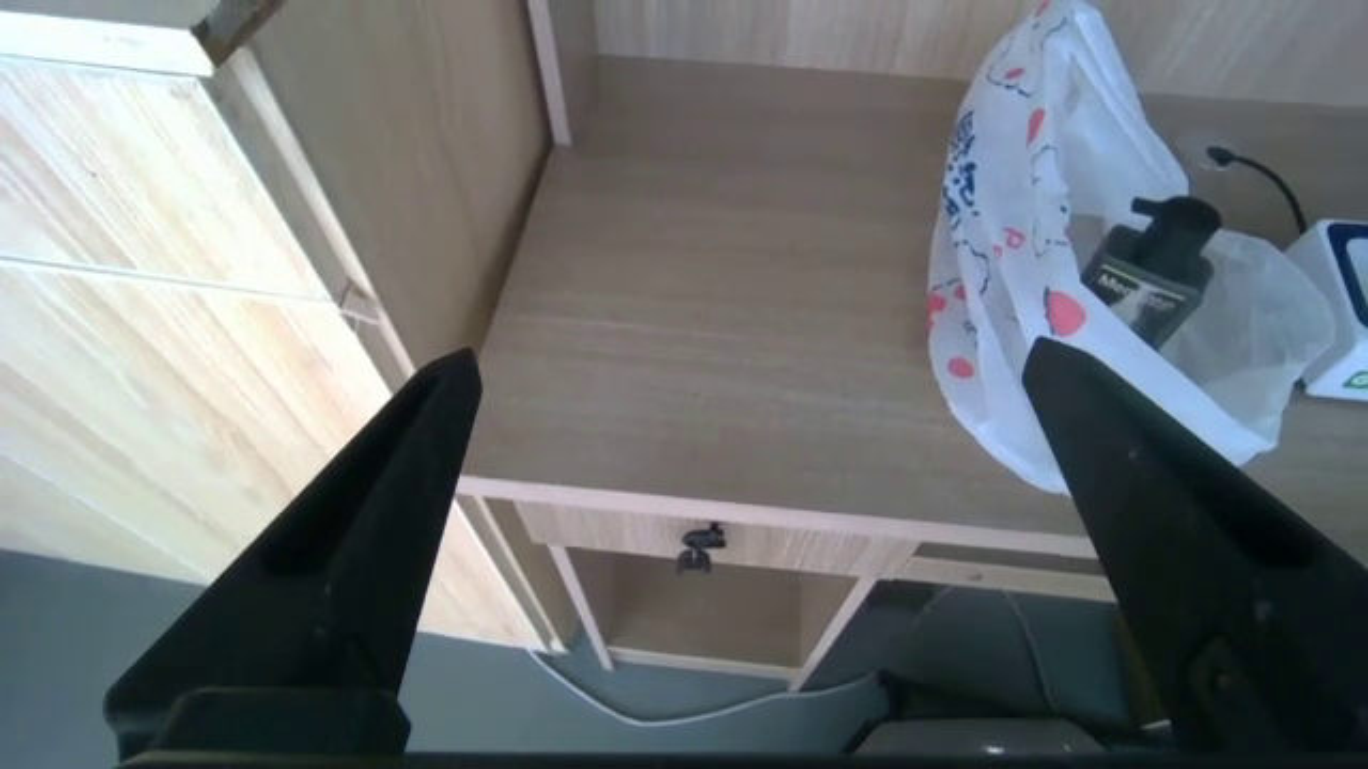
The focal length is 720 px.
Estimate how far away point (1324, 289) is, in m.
0.461
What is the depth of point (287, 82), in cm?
29.7
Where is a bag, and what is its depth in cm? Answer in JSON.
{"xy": [1056, 148], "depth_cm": 42.0}
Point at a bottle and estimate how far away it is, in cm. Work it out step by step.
Location: (1146, 276)
Endpoints: (1118, 227), (1202, 292)
Span in the image = sqrt((1202 - 1118)**2 + (292 - 227)**2) = 106 px
True span ~ 5.8 cm
Depth = focal length * true span / span in the image = 720 * 5.8 / 106 = 39.4 cm
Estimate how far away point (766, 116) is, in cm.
63.7
